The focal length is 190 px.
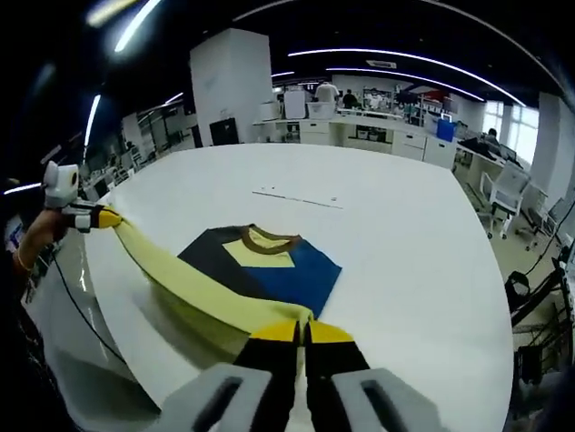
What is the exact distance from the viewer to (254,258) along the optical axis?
0.357 meters

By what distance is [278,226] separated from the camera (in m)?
0.442

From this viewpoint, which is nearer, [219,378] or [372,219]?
[219,378]

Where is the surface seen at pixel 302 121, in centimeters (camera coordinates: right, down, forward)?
(16.7, -119.2, 219.6)

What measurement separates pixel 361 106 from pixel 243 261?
581.7 cm

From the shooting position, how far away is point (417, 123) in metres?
3.974

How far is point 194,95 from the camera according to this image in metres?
2.548

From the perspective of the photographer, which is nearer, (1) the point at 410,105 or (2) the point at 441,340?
(2) the point at 441,340

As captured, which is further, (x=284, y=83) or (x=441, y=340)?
(x=284, y=83)

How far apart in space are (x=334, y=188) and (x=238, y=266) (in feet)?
1.237

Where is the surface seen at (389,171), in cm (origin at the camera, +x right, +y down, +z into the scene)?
(40.2, -18.6, 67.5)

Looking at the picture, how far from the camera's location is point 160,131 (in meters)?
4.589

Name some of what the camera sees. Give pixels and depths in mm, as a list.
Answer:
- white desk (398, 235): 376 mm

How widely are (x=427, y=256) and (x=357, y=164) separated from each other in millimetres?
537

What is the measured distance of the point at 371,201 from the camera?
500 millimetres

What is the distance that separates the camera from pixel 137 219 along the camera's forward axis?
22.69 inches

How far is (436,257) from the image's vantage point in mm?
303

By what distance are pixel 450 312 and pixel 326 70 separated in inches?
265.11
